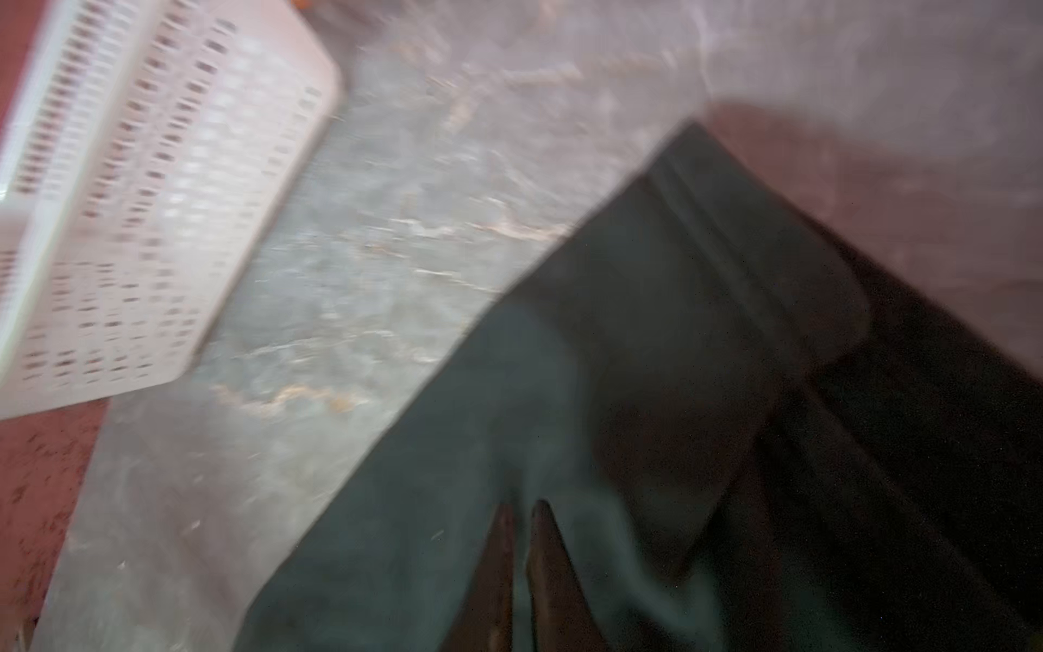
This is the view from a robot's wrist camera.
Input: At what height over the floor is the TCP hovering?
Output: The tips are 53mm up.
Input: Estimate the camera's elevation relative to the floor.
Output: It's 141mm up.
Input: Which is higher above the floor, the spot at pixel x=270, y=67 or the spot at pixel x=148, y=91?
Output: The spot at pixel x=148, y=91 is higher.
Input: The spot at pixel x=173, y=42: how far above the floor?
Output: Its height is 91mm.
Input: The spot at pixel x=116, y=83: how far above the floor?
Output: Its height is 103mm.
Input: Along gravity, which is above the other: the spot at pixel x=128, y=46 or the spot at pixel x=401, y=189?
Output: The spot at pixel x=128, y=46 is higher.
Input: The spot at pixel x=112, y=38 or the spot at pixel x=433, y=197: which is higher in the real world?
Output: It's the spot at pixel x=112, y=38.
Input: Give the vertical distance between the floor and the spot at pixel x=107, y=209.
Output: Its height is 88mm.
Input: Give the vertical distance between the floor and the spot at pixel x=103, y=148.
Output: Its height is 99mm.
